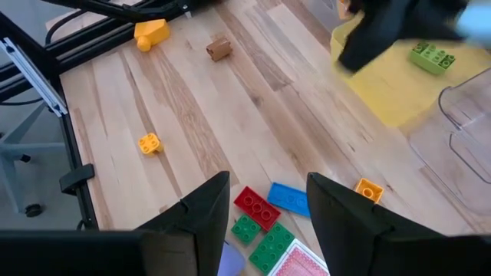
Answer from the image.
sideways move to the pink-backed card: Right 6 cm
left or right from the gripper to the green brick @ x=273, y=245: Right
hand lateral shift for the blue brick @ x=287, y=198: Right 5 cm
depth to the pink-backed card: 32 cm
TCP approach offset of the green brick @ x=273, y=245: 17 cm
